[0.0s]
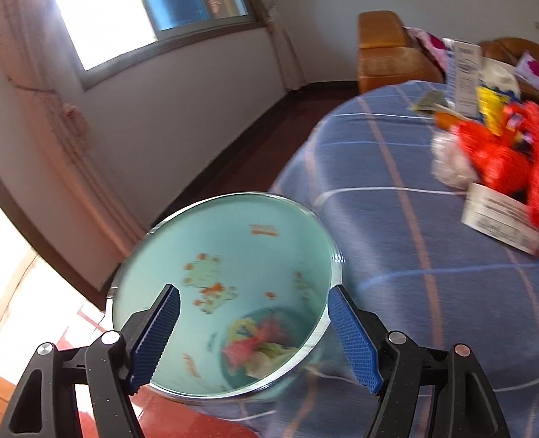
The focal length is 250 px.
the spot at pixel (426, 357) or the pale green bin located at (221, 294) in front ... spot at pixel (426, 357)
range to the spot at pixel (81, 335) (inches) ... 35.0
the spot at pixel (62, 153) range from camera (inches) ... 24.4
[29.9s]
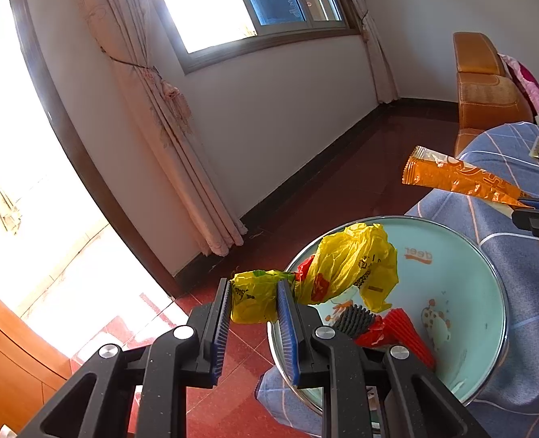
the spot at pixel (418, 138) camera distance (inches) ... 65.3
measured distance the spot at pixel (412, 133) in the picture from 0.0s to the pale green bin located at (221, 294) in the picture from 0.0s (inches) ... 14.1
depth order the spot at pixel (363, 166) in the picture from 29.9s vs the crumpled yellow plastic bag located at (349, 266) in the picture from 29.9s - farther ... spot at pixel (363, 166) in the picture from 29.9s
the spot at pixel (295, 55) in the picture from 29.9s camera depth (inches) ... 50.3
